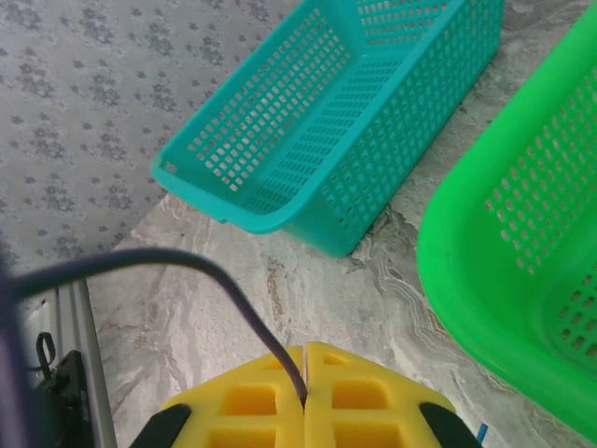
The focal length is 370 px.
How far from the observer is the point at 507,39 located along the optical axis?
0.37 meters

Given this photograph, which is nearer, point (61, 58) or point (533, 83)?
point (533, 83)

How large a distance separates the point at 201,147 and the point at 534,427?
38.6 centimetres

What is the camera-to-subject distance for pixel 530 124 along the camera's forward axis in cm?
18.0

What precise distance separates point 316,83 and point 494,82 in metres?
0.22

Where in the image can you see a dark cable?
(187, 259)

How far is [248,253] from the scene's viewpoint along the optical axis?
1.277ft

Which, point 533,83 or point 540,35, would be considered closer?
point 533,83

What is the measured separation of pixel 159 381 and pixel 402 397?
342 millimetres

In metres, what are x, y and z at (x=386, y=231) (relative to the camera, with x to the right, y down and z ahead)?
(0.073, 0.006, 0.307)

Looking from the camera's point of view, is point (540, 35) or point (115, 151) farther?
point (115, 151)

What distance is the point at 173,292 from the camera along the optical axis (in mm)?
419

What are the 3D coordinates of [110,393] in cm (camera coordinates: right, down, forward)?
(-19.6, 17.5, 37.4)

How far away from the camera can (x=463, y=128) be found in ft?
1.08

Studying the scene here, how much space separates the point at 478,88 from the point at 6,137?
0.61 metres

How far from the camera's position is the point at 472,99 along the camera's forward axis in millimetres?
346

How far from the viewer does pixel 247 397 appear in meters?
0.07

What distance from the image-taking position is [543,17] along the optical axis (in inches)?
14.23
